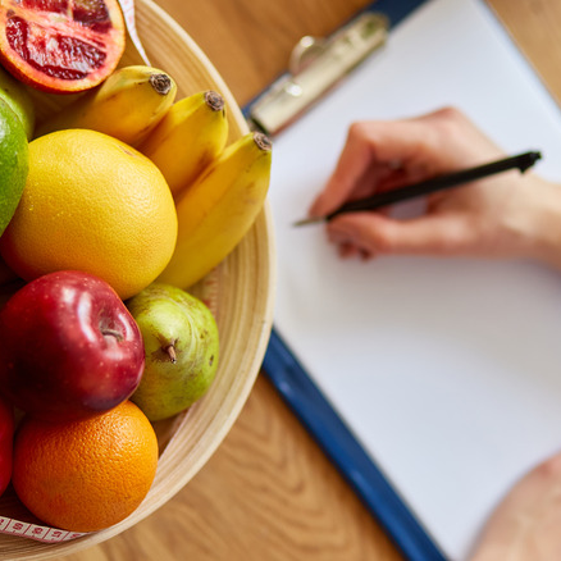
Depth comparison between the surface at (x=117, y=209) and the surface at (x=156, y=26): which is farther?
The surface at (x=156, y=26) is further.
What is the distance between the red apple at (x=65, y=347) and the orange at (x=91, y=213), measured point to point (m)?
roughly 0.070 meters
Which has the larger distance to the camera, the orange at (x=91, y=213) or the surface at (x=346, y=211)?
Looks like the surface at (x=346, y=211).
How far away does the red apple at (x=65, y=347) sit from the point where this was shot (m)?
Around 0.463 meters.
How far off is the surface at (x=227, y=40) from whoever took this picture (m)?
0.706 meters or so.
